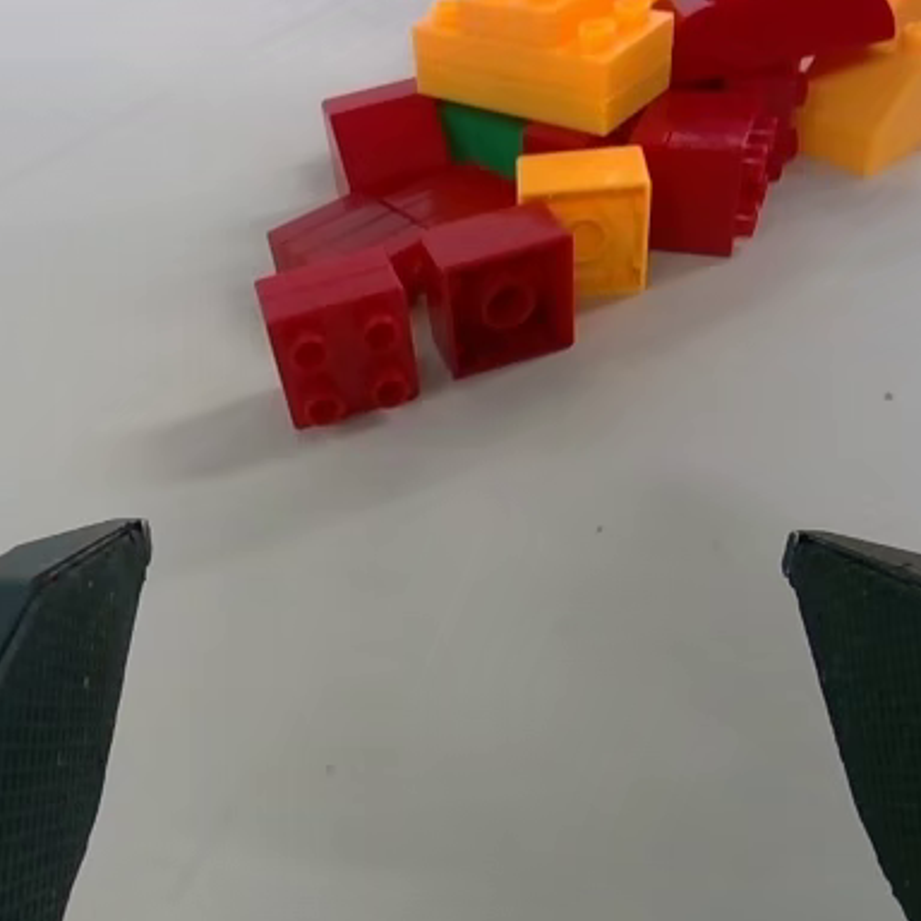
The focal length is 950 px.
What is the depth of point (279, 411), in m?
0.209
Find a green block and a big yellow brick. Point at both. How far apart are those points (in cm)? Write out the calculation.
Green block: pixel (480, 137), depth ≈ 24.6 cm
Big yellow brick: pixel (545, 53), depth ≈ 22.0 cm
Offset in the image plane ≈ 1.7 cm
Depth offset = 24.6 - 22.0 = 2.6 cm
Total distance = √(offset in the image plane² + depth offset²) = √(1.7² + 2.6²) = 3.1 cm
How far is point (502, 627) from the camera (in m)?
0.156
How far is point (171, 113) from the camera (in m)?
0.336
